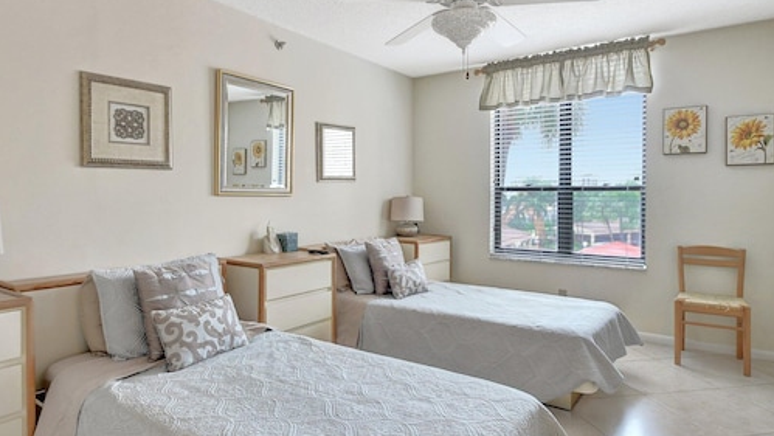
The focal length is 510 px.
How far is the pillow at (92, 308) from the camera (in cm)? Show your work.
Opposite edges: (87, 275), (99, 353)
Actual size ≈ 39.1 cm
Apparent size = √((99 - 87)² + (353 - 275)²) = 79 px
Distance from the camera = focal length × actual size / apparent size = 510 × 39.1 / 79 = 252.4 cm
